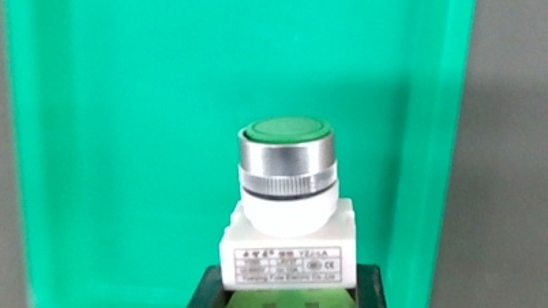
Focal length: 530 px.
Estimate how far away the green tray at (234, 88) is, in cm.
31.1
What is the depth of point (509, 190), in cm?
36.7
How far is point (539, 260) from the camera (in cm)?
38.4
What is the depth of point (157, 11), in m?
0.326
